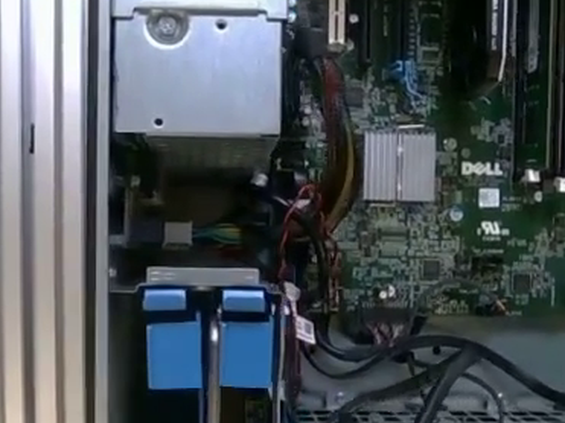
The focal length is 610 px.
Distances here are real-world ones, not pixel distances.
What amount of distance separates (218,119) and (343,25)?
176mm

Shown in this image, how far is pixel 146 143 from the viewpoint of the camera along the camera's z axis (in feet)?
0.792

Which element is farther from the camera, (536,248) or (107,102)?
(536,248)

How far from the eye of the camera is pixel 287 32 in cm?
24.5

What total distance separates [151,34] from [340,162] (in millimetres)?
122

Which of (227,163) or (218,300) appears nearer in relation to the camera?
(218,300)

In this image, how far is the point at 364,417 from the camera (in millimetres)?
364

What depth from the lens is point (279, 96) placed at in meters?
0.232

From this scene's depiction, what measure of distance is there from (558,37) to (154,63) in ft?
0.883

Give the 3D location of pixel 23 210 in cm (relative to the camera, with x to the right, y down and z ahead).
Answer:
(-16.7, -0.1, 37.8)

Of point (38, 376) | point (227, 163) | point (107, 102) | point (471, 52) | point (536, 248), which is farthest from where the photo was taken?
point (536, 248)

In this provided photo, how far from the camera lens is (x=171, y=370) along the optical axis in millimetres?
229

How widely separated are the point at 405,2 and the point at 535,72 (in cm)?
8.8

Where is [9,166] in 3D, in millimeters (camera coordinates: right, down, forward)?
(-175, -29, 378)

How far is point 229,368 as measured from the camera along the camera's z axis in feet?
0.763

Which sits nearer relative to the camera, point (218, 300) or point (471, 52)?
point (218, 300)

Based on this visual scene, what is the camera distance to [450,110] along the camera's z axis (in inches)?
15.38

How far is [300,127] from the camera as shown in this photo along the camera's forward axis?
37.6 cm

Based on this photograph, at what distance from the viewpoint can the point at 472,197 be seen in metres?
0.390

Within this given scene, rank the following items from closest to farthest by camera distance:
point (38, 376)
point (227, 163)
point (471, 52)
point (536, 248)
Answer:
point (227, 163)
point (471, 52)
point (38, 376)
point (536, 248)

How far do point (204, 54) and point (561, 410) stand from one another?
321 mm

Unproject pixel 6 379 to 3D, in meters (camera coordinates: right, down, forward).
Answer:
(-0.178, 0.108, 0.367)

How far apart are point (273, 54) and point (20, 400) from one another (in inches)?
10.99
